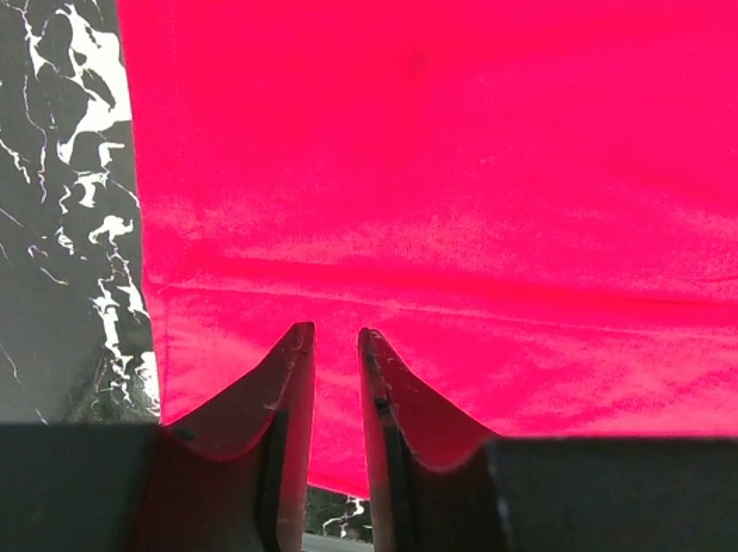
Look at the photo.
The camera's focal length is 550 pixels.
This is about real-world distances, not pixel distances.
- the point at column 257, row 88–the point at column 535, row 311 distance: 13.5cm
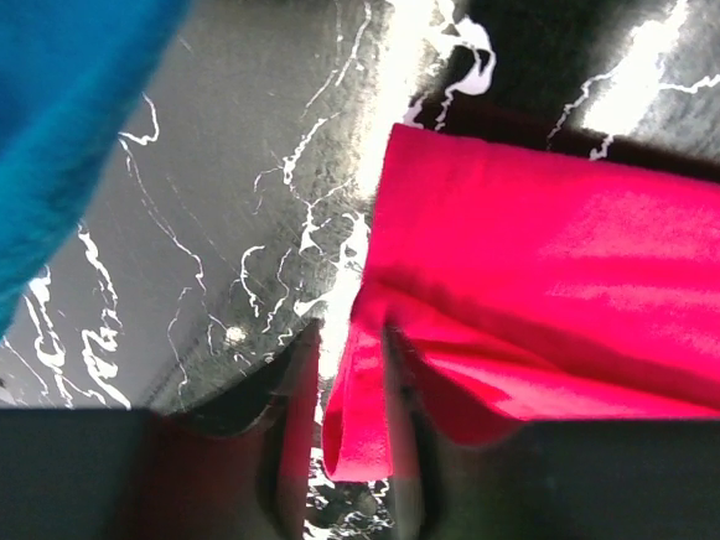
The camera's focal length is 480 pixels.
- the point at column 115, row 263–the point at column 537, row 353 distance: 17.7cm
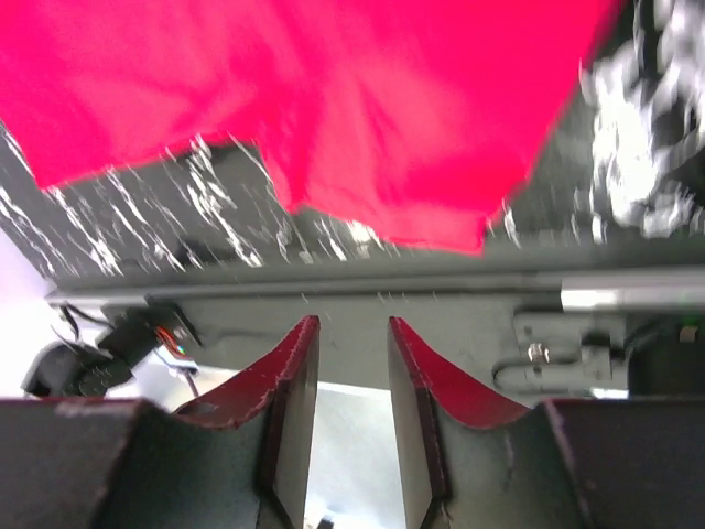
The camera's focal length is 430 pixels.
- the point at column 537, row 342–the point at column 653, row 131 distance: 15.5cm
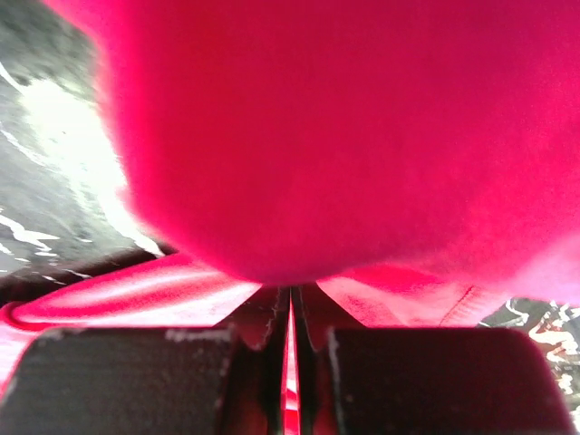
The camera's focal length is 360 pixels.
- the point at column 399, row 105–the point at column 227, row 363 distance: 8.3cm
